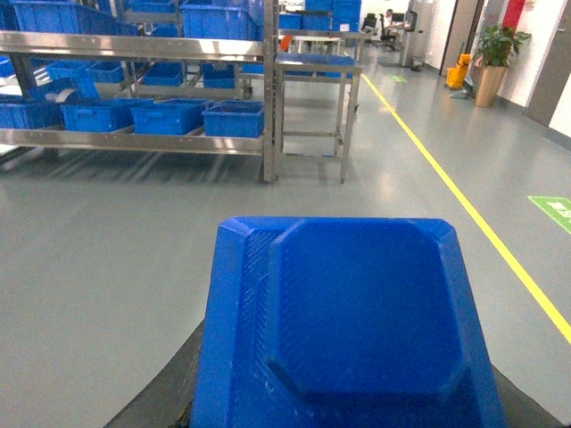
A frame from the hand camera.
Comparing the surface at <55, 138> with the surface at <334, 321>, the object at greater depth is the surface at <55, 138>.
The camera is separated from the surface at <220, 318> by 0.06 metres.
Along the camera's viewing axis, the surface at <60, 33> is 1.94 metres out.
